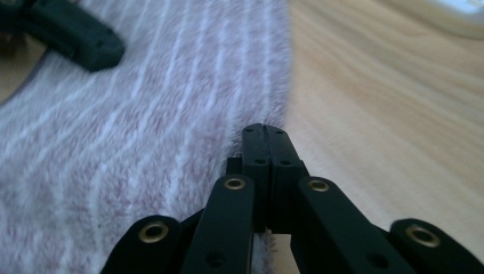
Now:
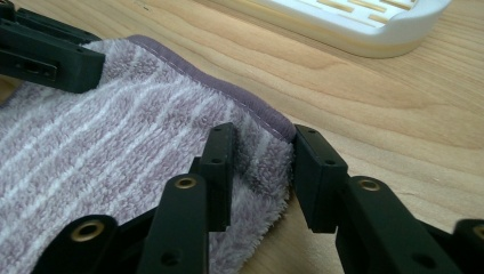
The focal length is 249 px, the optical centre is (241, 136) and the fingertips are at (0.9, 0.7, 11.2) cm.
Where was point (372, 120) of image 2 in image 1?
[452, 80]
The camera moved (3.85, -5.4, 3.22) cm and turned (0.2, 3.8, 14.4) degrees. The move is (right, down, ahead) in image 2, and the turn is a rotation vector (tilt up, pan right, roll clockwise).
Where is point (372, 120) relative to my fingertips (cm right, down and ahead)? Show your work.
In image 1: (452, 80)
Lens distortion: small
Without the rotation = (452, 80) rotated by (-0.2, -3.8, -14.4) degrees = (406, 37)
Parallax in y = 37 - 120 = -83 px
Pixels from centre = 37 - 136 = -99 px
Depth = (focal length * move down - pixels from centre * move ahead) / parallax = (249 * (-5.4) - (-99) * 3.22) / (-83) = (-1344.6 - (-318.78)) / (-83) = -1025.82 / (-83) = 12.4 cm
Right of the camera = (x - centre x) * depth / focal length = (372 - 241) * 12.4 / 249 = 6.5 cm
Down from the camera = (y - centre y) * depth / focal length = (120 - 136) * 12.4 / 249 = -0.8 cm
From the fingertips = (right, down, depth) - fingertips = (6.5, -0.8, 12.4) - (0.9, 0.7, 11.2) = (5.6, -1.5, 1.2) cm
Is that point where the fingertips would close? no
